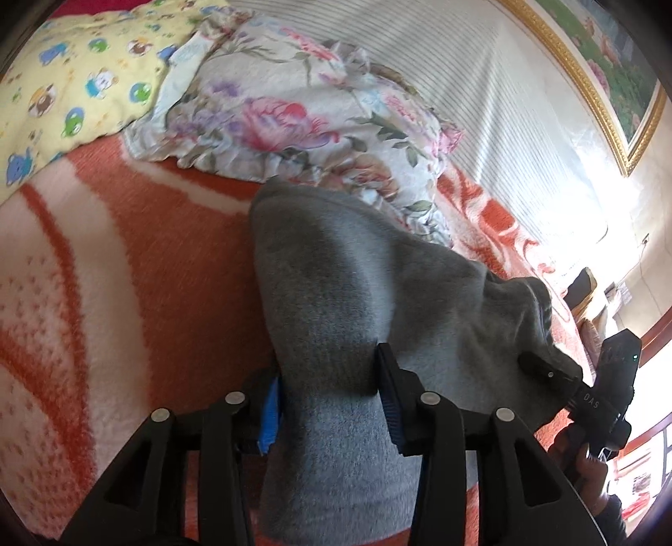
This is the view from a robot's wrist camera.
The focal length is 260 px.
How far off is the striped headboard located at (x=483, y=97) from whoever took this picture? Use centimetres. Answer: Approx. 31.9 centimetres.
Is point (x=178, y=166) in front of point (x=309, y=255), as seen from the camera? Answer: No.
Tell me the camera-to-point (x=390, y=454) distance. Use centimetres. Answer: Approx. 10.1 centimetres.
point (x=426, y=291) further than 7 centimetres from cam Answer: Yes.
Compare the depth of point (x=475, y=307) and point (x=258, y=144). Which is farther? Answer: Point (x=258, y=144).
